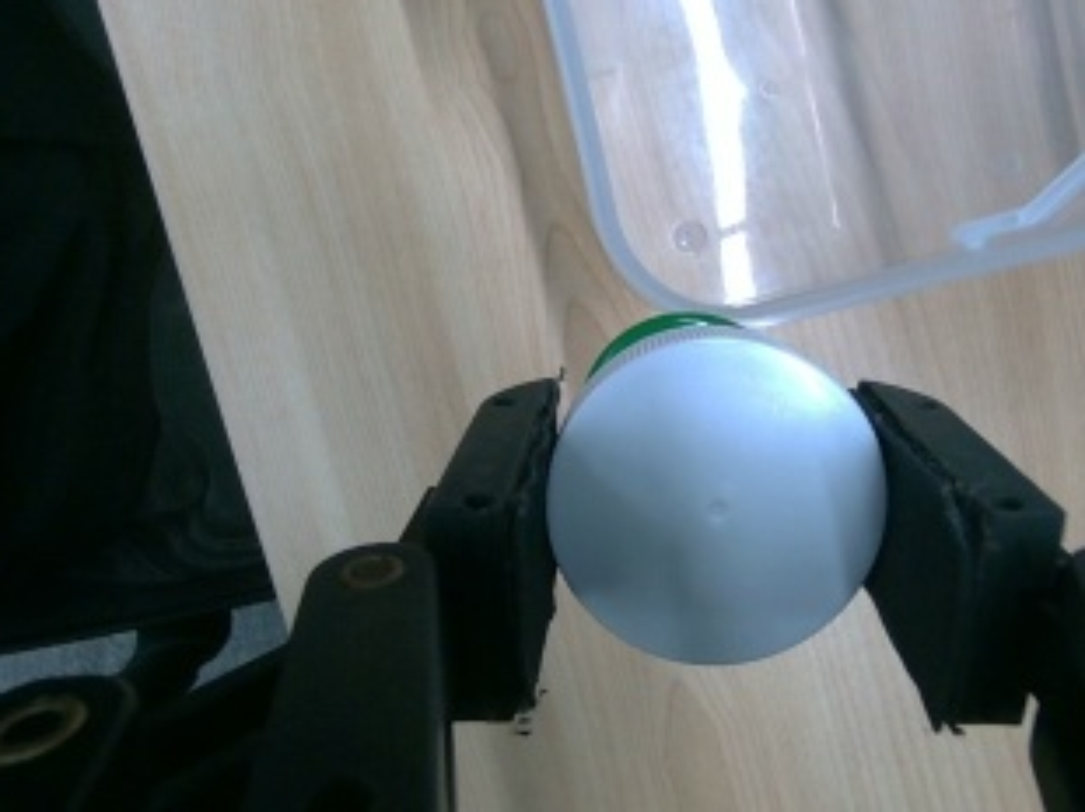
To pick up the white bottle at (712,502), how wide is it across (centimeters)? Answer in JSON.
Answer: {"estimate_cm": 3.9}
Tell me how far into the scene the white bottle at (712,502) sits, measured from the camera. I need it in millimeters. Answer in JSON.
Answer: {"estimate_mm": 87}
